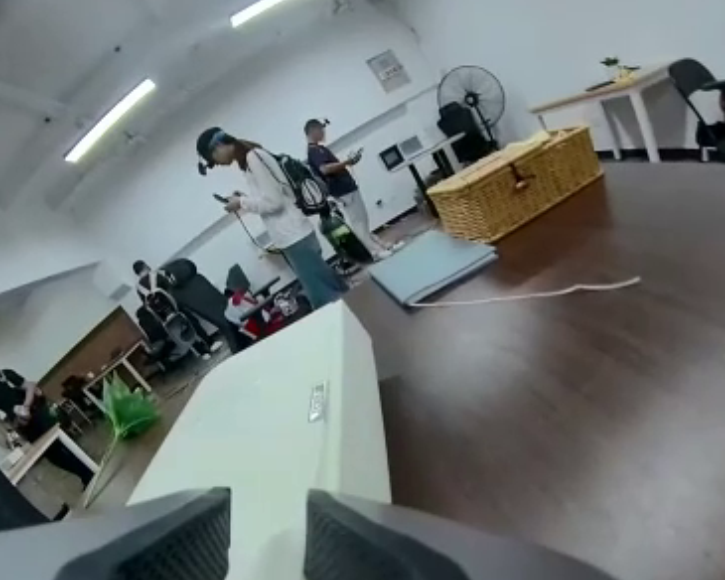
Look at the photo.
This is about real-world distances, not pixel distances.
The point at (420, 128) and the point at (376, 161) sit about 0.82m from each other.
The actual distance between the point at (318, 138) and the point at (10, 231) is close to 3.74m.
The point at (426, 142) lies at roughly 3.54m from the camera.
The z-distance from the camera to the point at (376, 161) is 4.32m.
